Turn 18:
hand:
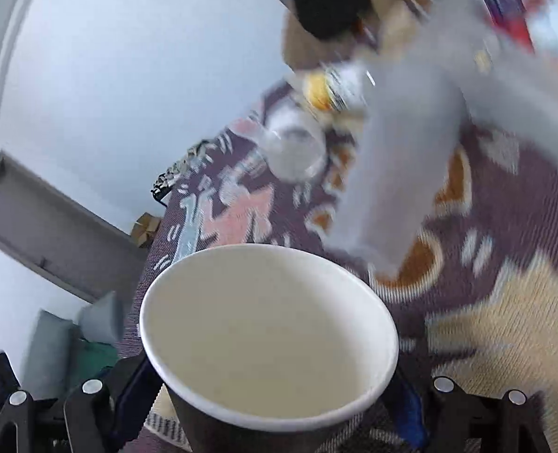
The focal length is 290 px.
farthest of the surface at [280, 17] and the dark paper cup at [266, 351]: the surface at [280, 17]
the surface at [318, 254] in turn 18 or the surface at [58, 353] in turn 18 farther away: the surface at [58, 353] in turn 18
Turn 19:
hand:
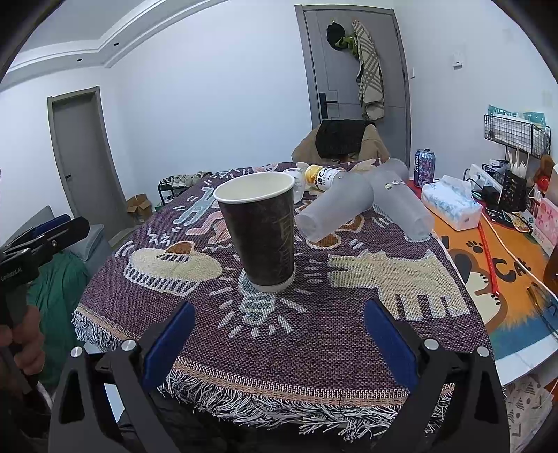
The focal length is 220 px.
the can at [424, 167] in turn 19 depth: 18.8 inches
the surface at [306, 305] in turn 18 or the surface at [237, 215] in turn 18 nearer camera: the surface at [306, 305] in turn 18
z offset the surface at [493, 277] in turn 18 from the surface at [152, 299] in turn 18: 1.7 inches
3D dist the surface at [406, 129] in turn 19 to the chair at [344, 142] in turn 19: 40.1 inches
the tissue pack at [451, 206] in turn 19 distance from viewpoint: 12.8 inches
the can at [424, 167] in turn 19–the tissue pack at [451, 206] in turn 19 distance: 8.4 inches
